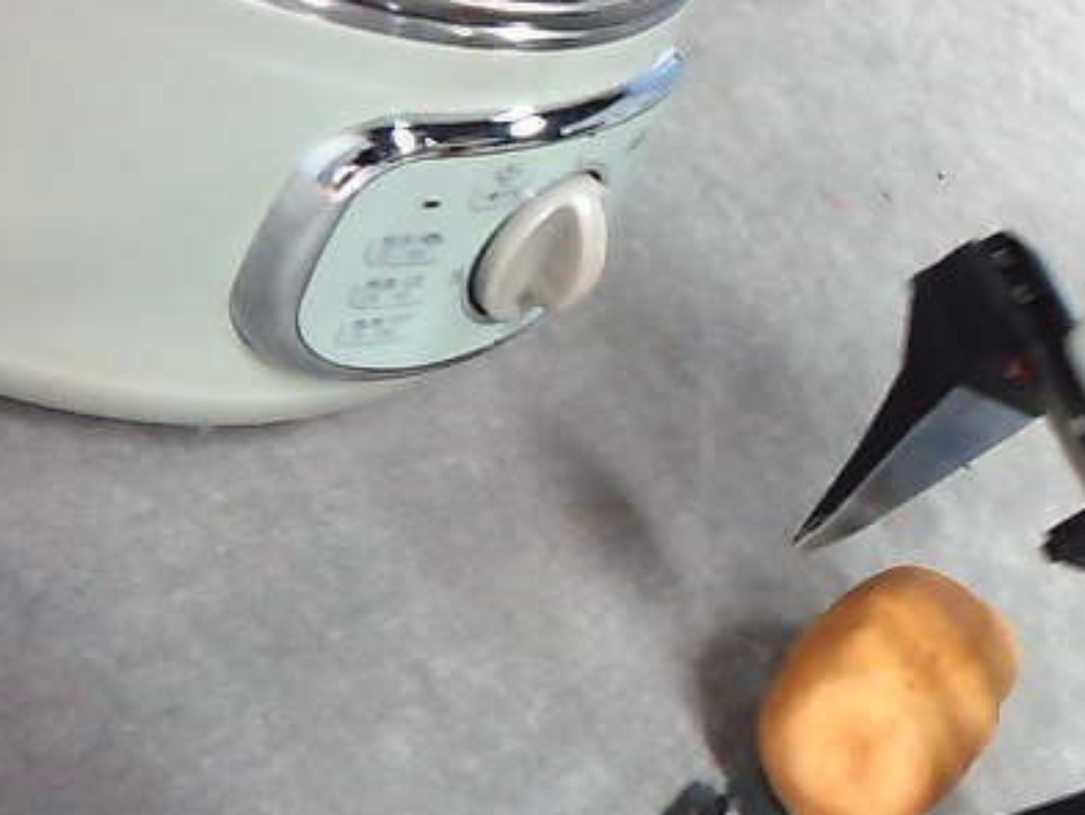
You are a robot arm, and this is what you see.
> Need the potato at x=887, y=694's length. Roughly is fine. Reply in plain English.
Probably 8 centimeters.
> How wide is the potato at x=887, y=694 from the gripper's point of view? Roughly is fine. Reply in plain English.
That'd be about 6 centimeters.
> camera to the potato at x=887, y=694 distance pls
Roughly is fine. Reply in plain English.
The camera is 33 centimeters from the potato at x=887, y=694.
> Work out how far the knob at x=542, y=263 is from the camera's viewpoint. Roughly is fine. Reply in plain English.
I'd say 29 centimeters.
